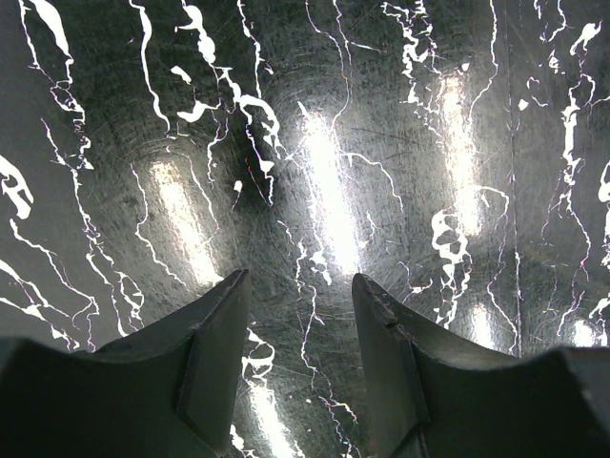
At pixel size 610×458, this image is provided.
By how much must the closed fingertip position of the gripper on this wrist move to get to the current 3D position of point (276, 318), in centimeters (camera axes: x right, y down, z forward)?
(-1.9, 4.0, 11.0)

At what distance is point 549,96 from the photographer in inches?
9.38

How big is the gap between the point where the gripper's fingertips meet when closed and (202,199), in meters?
0.104

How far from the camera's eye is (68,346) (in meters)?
0.241

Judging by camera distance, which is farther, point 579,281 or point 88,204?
point 579,281

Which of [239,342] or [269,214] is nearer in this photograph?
[239,342]

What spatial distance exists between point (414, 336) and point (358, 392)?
0.234 meters

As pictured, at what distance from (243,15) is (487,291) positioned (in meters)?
0.249

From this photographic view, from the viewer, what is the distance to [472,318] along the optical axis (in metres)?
0.287

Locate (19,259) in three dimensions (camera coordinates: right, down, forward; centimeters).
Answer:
(-17.0, 1.6, 21.8)

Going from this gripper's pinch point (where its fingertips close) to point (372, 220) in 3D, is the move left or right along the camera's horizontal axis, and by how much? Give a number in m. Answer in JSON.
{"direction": "right", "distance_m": 0.045}

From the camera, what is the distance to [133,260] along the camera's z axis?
0.752 ft

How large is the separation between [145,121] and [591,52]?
0.277 meters

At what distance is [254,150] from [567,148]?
0.698ft

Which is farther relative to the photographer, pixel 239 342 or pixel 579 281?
pixel 579 281

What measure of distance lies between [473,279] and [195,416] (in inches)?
9.72

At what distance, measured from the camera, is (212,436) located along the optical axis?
0.090 metres

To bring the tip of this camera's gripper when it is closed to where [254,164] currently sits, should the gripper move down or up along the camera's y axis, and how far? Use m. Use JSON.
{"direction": "up", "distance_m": 0.060}

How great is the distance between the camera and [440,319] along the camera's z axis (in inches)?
11.13

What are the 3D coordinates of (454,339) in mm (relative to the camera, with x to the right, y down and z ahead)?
(34, 24, 84)

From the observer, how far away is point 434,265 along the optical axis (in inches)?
10.47

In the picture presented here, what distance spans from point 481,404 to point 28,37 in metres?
0.243

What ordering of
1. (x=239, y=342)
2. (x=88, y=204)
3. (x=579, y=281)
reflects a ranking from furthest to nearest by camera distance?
(x=579, y=281) > (x=88, y=204) > (x=239, y=342)

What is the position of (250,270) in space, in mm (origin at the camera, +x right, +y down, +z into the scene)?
(-37, 25, 244)

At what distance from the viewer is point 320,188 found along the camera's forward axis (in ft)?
0.767

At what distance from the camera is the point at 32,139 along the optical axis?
0.199m

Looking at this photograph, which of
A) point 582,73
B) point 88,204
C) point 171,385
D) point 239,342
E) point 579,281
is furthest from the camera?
point 579,281
